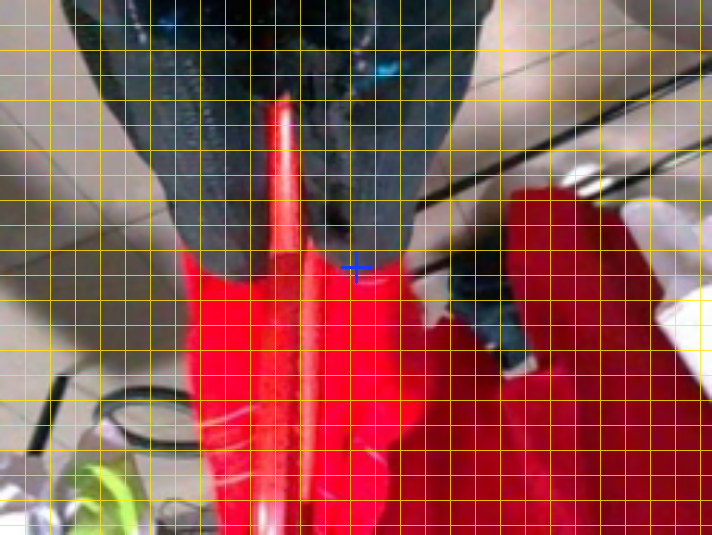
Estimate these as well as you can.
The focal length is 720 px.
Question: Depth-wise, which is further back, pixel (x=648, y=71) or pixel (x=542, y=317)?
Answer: pixel (x=648, y=71)

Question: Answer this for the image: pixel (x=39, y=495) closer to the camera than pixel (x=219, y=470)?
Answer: no

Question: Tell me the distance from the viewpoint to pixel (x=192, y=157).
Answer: approximately 6.7 centimetres

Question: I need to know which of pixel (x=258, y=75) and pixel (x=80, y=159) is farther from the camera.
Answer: pixel (x=80, y=159)

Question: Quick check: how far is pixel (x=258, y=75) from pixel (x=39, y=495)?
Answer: approximately 56.2 centimetres

